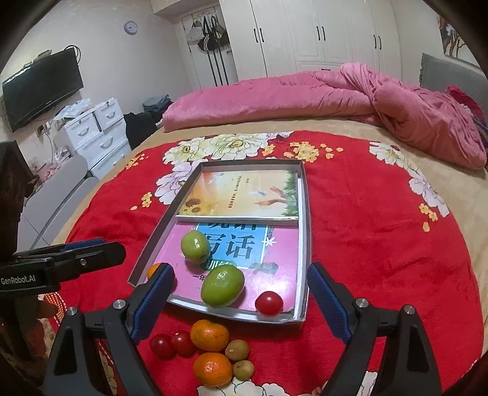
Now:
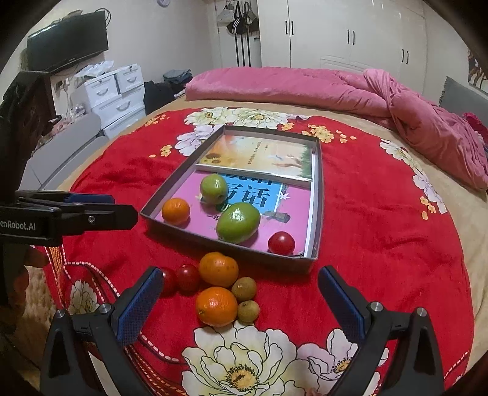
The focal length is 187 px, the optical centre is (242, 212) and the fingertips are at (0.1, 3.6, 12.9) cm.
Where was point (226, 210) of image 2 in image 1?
[210, 272]
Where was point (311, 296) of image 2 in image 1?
[304, 350]
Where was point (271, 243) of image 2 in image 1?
[258, 305]
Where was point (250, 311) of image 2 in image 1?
[244, 372]
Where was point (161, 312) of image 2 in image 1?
[165, 373]
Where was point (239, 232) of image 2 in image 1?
[223, 299]
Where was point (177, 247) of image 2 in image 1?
[170, 311]
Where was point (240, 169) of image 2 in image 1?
[221, 217]
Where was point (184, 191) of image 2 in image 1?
[168, 248]
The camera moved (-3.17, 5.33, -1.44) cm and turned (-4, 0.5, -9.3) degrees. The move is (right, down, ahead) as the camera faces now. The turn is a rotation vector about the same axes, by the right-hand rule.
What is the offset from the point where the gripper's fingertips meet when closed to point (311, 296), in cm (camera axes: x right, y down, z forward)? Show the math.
Same point in image 1: (304, 350)
Lens distortion: too large to triangulate
Depth ≈ 17.4 cm
Right of the camera ≈ 7.3 cm
Down from the camera ≈ 8.9 cm
Offset = (right, down, depth) - fingertips = (7.3, 8.9, 17.4) - (0.1, 3.6, 12.9) = (7.2, 5.3, 4.5) cm
Between the fingers? no
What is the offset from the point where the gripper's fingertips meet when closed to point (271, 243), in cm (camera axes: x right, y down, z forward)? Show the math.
Same point in image 1: (258, 305)
Lens distortion: too large to triangulate
Depth ≈ 20.2 cm
Right of the camera = (x - centre x) * depth / focal length = (271 - 242) * 20.2 / 187 = 3.1 cm
Down from the camera = (y - centre y) * depth / focal length = (243 - 212) * 20.2 / 187 = 3.3 cm
Offset = (right, down, depth) - fingertips = (3.1, 3.3, 20.2) - (0.1, 3.6, 12.9) = (3.0, -0.3, 7.3) cm
Between the fingers? no
